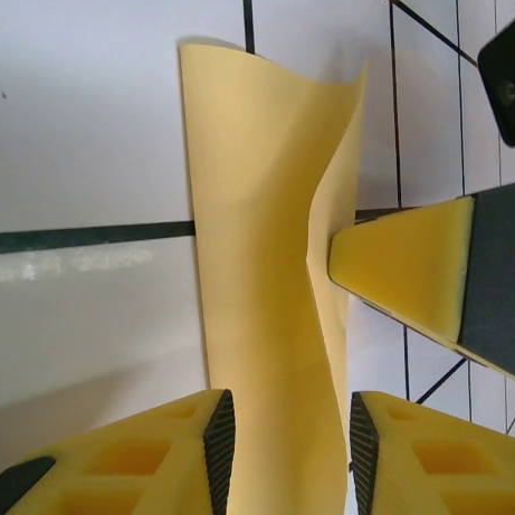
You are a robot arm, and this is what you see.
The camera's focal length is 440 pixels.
Question: In the wrist view, how should the gripper be shifted to sit in line with the curved yellow paper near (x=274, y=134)? In cm, please. Roughly is fine. Format: JSON Positive means right and down.
Answer: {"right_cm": -1, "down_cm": -4}

Question: What is the projected distance from the fingertips to the curved yellow paper along the approach direction? In cm, please. Roughly is fine. Format: JSON
Answer: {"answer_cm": 7}

